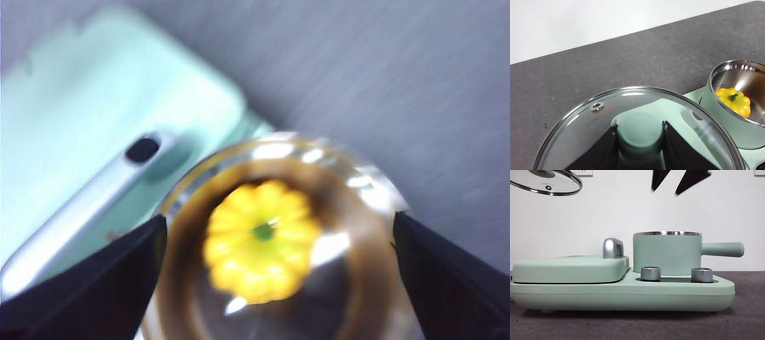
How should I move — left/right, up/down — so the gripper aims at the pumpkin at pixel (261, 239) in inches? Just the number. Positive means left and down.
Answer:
(+0.5, +3.2)
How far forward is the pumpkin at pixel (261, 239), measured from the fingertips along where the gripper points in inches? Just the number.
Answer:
4.1
